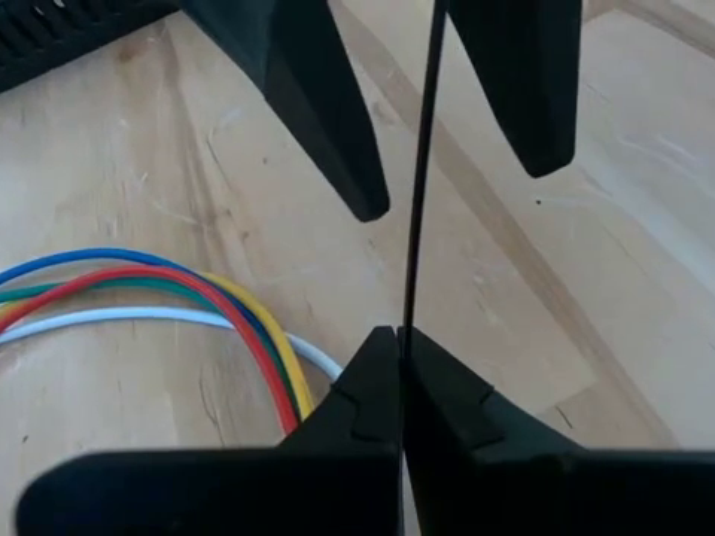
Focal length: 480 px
(1) Estimate depth: pixel (243, 216). Give it in m.
Solution: ~0.212 m
(2) Find the depth of pixel (700, 311). Give it in m.
Solution: ~0.144 m
(3) Work out how far pixel (99, 289) is from the camera's viewpoint. Give it in m.
Solution: ~0.212 m
(4) Pixel (243, 216) is how far from pixel (700, 311) (m)?
Solution: ~0.172 m
(5) What's the range from the camera to pixel (477, 182) (m)?
Solution: ~0.190 m
(6) Ranking pixel (262, 331) and pixel (528, 30) by distance from the camera, which comes out farther?
Solution: pixel (262, 331)
(7) Compute the depth of pixel (280, 332) in camera coordinates. Give it in m.
Solution: ~0.173 m
